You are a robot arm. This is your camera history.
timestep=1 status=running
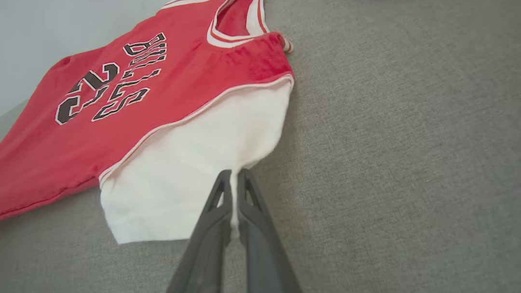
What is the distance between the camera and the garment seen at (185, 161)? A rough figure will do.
15 centimetres
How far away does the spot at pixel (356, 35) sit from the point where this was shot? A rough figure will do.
21 centimetres
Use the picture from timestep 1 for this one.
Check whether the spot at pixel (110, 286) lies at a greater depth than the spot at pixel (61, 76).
No
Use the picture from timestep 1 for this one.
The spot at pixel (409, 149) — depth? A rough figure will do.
15 centimetres
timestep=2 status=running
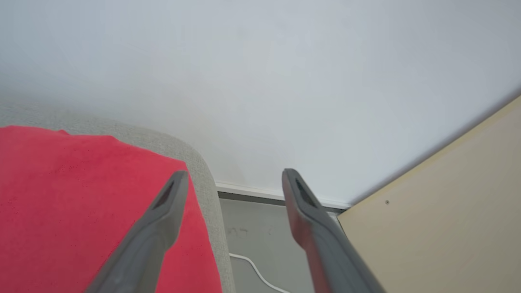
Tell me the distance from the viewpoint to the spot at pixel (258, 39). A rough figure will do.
39 centimetres
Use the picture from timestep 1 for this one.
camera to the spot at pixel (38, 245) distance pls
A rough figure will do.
20 centimetres
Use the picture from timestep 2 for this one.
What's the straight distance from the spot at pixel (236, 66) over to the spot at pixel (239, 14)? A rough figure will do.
9 centimetres
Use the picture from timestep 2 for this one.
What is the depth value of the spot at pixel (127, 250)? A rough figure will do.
6 centimetres
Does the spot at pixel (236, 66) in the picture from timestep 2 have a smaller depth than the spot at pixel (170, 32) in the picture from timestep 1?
No
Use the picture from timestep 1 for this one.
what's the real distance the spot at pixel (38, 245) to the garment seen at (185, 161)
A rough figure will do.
18 centimetres
